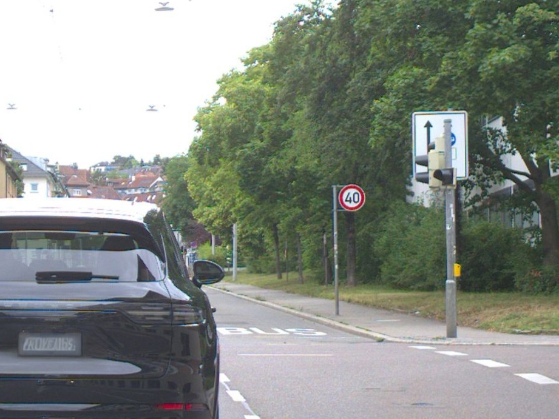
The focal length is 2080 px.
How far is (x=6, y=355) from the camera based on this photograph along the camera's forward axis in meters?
10.7

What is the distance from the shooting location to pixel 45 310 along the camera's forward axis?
10677 mm

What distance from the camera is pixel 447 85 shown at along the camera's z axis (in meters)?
40.1

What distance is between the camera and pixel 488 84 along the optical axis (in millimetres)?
38971

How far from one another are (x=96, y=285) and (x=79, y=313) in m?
0.24

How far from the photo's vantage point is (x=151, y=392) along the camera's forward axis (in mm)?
10754

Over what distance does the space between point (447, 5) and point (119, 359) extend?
3065 cm

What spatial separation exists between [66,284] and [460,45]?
30.1m

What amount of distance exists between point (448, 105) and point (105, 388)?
2993 cm

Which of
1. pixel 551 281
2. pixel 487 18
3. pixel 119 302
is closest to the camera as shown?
pixel 119 302

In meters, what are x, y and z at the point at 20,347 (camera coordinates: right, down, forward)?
(-1.34, 0.71, 10.70)

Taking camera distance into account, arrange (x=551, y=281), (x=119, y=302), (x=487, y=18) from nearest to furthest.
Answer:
1. (x=119, y=302)
2. (x=487, y=18)
3. (x=551, y=281)

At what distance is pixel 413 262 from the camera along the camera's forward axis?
6812 cm

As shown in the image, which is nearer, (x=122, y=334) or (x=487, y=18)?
(x=122, y=334)

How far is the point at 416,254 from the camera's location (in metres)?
68.1

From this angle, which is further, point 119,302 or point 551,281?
point 551,281

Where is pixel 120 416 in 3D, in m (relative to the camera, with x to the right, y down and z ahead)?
(-0.81, 1.05, 10.59)

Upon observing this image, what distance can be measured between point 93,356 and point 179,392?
1.60 feet

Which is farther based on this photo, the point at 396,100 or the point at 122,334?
the point at 396,100

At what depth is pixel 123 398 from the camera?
423 inches

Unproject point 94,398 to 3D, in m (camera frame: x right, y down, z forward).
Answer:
(-0.95, 0.97, 10.68)

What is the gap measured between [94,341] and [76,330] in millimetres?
176

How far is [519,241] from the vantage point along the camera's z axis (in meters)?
57.7
